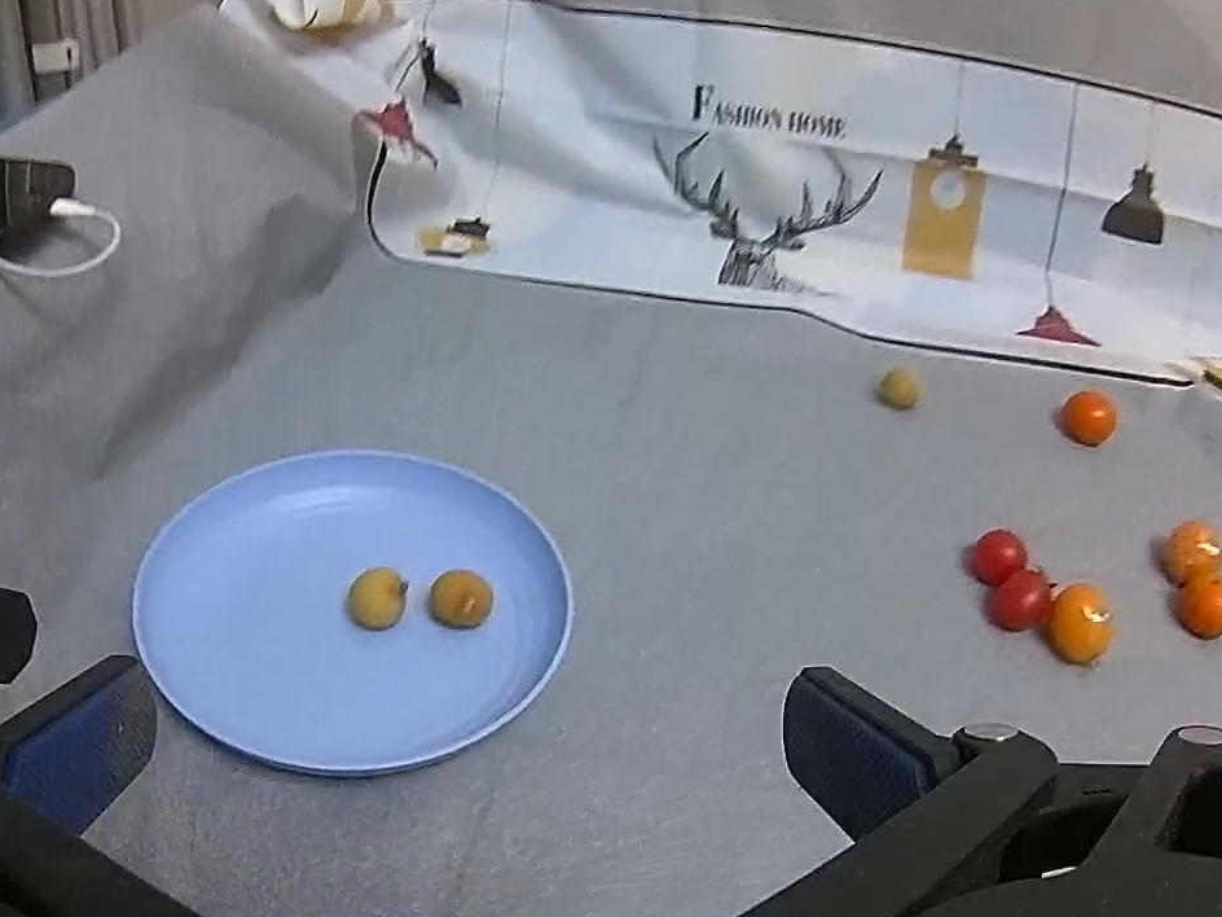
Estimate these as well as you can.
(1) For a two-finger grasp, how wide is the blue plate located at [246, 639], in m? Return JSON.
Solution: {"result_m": 0.199}
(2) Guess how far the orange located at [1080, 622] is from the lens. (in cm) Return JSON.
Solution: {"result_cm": 41.8}
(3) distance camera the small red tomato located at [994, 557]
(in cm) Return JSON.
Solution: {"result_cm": 46.7}
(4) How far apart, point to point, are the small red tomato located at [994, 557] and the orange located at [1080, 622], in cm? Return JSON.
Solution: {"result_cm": 6.3}
